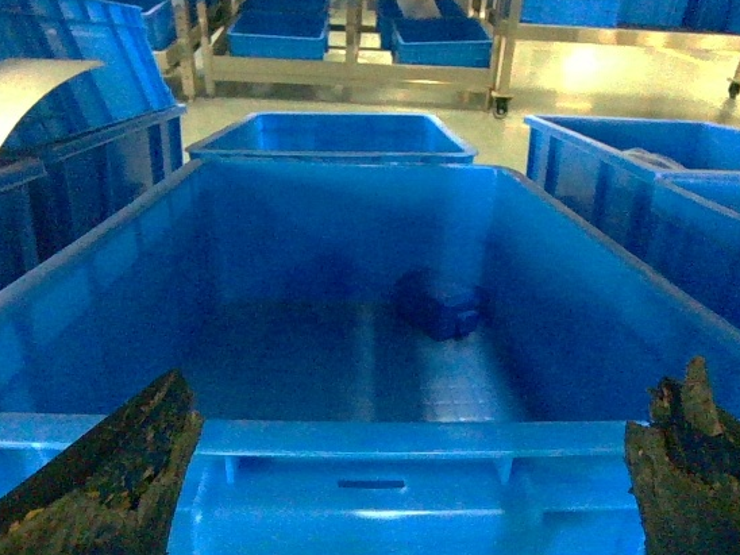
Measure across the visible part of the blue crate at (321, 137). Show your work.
Real span ≈ 31.7 cm
Edge pixels: (211, 136), (461, 139)
Span in pixels = √((461 − 211)² + (139 − 136)²) = 250 px
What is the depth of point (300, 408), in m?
0.440
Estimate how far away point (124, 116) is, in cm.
72.2
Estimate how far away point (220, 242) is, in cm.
55.9
